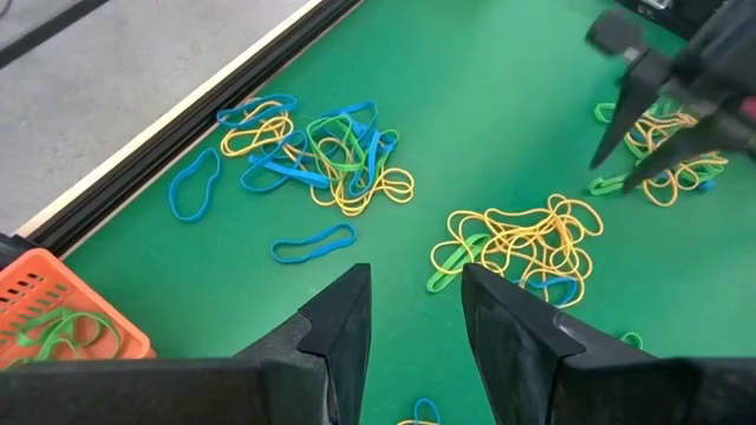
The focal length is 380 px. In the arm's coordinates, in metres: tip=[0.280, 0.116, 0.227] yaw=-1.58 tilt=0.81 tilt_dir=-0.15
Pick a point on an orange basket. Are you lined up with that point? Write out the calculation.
Orange basket: at (40, 287)
Where the gripper would land if lowered vertically: (355, 359)
Offset right in the picture: about -0.234 m
Offset up in the picture: about 0.043 m
Picture right, in the arm's axes = (cos(yaw), sin(yaw)) = (cos(-1.58), sin(-1.58)) = (-0.009, -1.000)
Picture up, in the arm's axes = (-sin(yaw), cos(yaw)) = (1.000, -0.009)
Move = offset right * picture right + offset up * picture up = -0.234 * (-0.009, -1.000) + 0.043 * (1.000, -0.009) = (0.045, 0.234) m
Goal = tip + move = (0.280, 0.116) + (0.045, 0.234) = (0.325, 0.350) m
Length of the move = sqrt(0.045^2 + 0.234^2) = 0.238 m
Lined up (within 0.02 m)? 0.238 >= 0.02, so no
